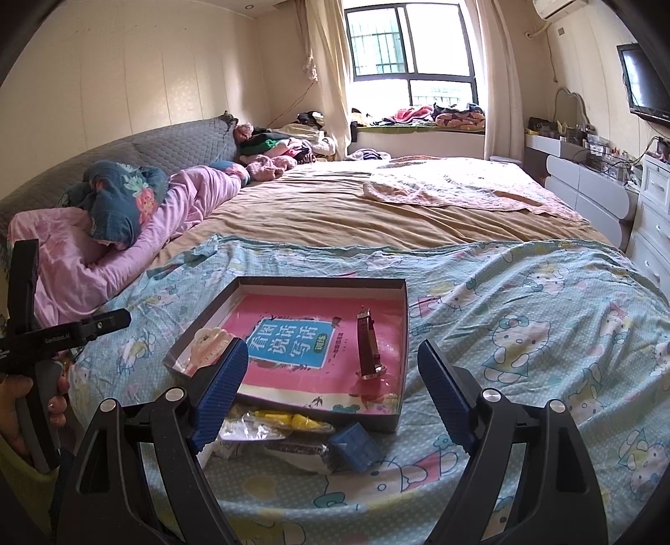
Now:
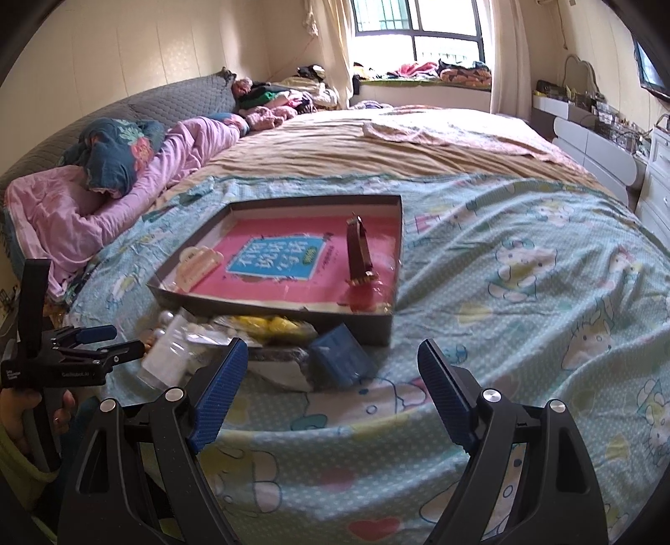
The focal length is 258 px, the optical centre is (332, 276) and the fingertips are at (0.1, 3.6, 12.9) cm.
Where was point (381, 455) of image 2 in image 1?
[391, 522]
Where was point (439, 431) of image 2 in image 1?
[438, 501]
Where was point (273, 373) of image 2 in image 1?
[297, 461]
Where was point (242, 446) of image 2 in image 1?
[274, 520]
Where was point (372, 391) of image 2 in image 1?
[382, 472]
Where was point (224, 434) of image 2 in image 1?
[257, 510]
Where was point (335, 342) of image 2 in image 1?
[352, 439]
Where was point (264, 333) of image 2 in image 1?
[287, 428]
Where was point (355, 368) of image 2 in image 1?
[369, 458]
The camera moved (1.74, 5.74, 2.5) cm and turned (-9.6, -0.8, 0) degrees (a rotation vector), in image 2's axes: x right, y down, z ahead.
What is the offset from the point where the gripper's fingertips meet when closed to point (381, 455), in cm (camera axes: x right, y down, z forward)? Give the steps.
In image 1: (391, 522)
Lens distortion: too large to triangulate
Depth by eye ≈ 13.8 cm
Right of the camera ≈ 3.2 cm
Down from the camera ≈ 11.8 cm
Offset = (right, down, depth) − fingertips = (3.2, 11.8, 13.8) − (0.1, 3.6, 12.9) = (3.1, 8.2, 0.9) cm
Is that point where the fingertips would close? no
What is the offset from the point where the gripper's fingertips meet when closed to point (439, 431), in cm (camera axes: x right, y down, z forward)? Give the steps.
In image 1: (438, 501)
Lens distortion: too large to triangulate
Depth by eye ≈ 13.8 cm
Right of the camera ≈ 7.1 cm
Down from the camera ≈ 10.4 cm
Offset = (right, down, depth) − fingertips = (7.1, 10.4, 13.8) − (0.1, 3.6, 12.9) = (7.0, 6.8, 0.9) cm
Is that point where the fingertips would close? no
